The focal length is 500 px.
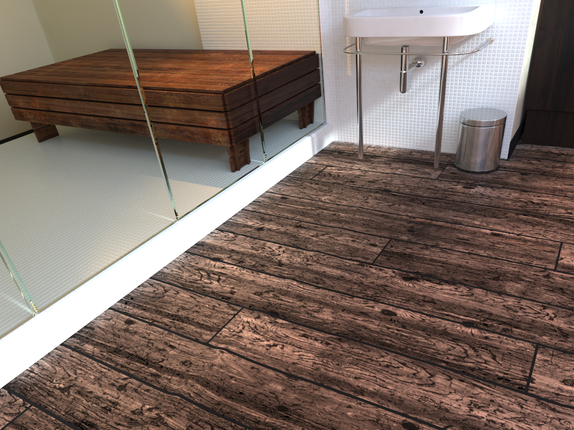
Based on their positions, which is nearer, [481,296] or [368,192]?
[481,296]

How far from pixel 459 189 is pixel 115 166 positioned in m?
1.56

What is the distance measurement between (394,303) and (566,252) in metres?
0.71

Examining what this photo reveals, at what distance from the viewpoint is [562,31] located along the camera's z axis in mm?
2427

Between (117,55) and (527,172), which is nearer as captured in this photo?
(117,55)

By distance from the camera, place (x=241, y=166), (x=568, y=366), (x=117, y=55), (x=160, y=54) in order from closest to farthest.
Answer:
(x=568, y=366) → (x=117, y=55) → (x=160, y=54) → (x=241, y=166)

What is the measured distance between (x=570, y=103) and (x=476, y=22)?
2.69 feet

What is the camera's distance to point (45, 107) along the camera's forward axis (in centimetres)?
146

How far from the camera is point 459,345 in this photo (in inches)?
58.7

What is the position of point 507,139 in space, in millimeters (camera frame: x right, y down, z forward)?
(1147, -495, 2583)

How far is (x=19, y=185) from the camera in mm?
1435

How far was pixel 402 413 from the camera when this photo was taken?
1309mm

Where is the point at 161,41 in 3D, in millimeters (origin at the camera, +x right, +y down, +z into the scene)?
(-453, -699, 1790)

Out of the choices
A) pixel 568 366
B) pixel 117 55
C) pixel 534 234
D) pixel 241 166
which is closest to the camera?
pixel 568 366

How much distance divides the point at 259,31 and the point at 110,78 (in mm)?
899

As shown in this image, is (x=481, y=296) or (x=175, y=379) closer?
(x=175, y=379)

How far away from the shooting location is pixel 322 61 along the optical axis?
2839mm

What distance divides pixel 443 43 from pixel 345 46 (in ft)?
2.31

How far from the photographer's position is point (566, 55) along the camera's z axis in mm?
2467

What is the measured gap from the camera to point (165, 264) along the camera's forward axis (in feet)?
6.60

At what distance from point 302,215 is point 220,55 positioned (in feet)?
2.56

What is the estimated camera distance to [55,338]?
164 cm

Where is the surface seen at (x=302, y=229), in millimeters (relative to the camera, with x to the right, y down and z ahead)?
(70, -22, 2171)
